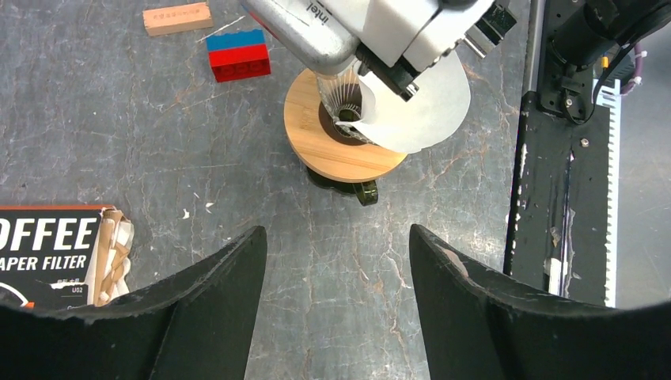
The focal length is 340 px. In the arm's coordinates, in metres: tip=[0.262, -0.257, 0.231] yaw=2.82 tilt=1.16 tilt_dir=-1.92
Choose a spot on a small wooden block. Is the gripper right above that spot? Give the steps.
Small wooden block: at (187, 17)
Going straight down, the gripper lands at: (324, 266)
Offset right in the picture ≈ -0.164 m
Offset up in the picture ≈ 0.283 m
Picture right, in the arm's axes = (cos(yaw), sin(yaw)) = (cos(2.82), sin(2.82)) = (-0.949, 0.316)
Picture up, in the arm's axes = (-sin(yaw), cos(yaw)) = (-0.316, -0.949)
Move = offset right × picture right + offset up × picture up = -0.164 × (-0.949, 0.316) + 0.283 × (-0.316, -0.949) = (0.066, -0.320) m
Goal = tip + move = (0.262, -0.257) + (0.066, -0.320) = (0.328, -0.577) m
Length of the move = √(0.066² + (-0.320)²) = 0.327 m
Lined up (within 0.02 m)? 0.327 ≥ 0.02, so no
